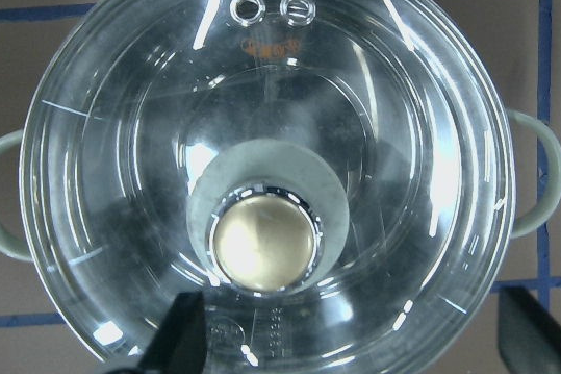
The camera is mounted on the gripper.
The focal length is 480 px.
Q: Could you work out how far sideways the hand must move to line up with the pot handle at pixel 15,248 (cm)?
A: left: 16.7 cm
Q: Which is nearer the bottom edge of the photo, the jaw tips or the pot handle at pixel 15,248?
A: the jaw tips
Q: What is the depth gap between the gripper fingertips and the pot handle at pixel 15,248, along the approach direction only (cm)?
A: 8.9 cm
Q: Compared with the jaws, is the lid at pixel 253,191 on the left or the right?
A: left
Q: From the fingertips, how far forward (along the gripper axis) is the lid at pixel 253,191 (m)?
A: 0.025 m
